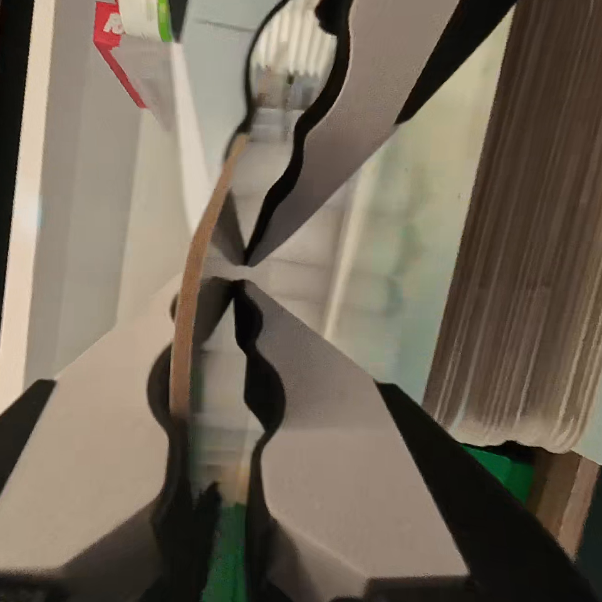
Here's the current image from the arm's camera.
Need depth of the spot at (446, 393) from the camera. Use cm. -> 26.3 centimeters
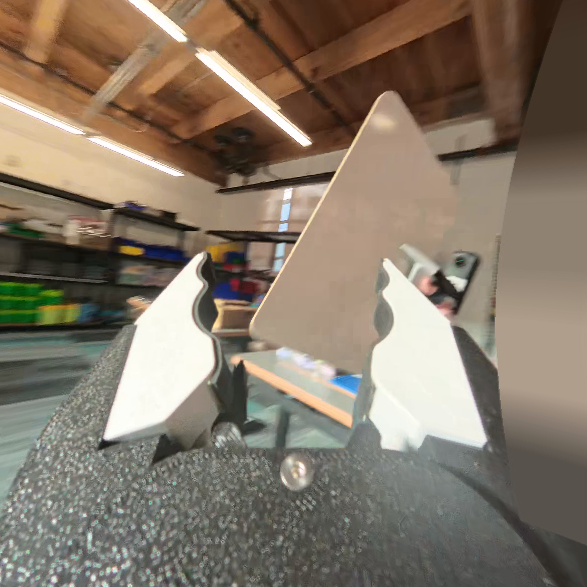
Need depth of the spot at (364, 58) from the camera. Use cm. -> 226.1 centimeters
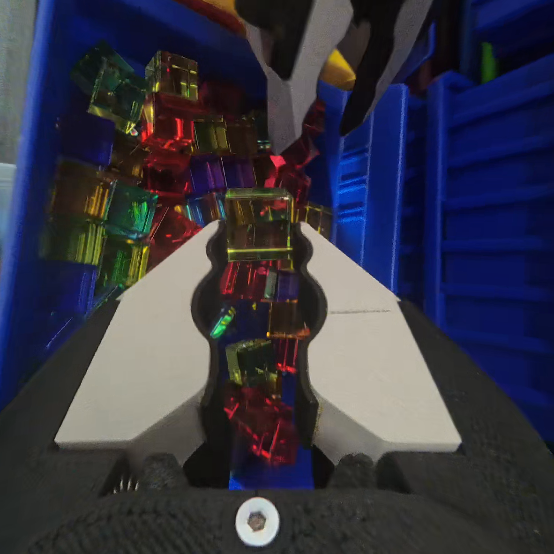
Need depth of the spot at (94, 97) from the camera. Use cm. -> 19.4 centimeters
